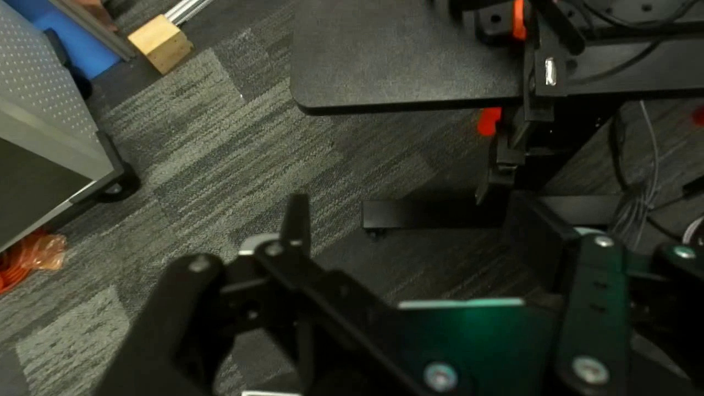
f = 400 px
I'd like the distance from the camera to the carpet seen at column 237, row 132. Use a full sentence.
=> The picture puts the carpet seen at column 237, row 132 at a depth of 1.45m.
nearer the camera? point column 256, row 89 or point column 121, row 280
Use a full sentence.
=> When point column 256, row 89 and point column 121, row 280 are compared by distance to the camera, the closer is point column 121, row 280.
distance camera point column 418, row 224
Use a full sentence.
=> The camera sees point column 418, row 224 at a depth of 1.15m.
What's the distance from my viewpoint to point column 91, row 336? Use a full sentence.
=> Relative to the camera, point column 91, row 336 sits at a depth of 1.25m.
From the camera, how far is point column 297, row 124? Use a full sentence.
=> Relative to the camera, point column 297, row 124 sits at a depth of 1.42m.
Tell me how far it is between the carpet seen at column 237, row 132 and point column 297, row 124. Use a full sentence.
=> Going straight from the carpet seen at column 237, row 132 to point column 297, row 124 covers 0.22m.
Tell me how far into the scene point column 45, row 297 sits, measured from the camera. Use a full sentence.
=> Point column 45, row 297 has a depth from the camera of 1.33m.
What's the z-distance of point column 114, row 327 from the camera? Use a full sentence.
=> The picture puts point column 114, row 327 at a depth of 1.25m.
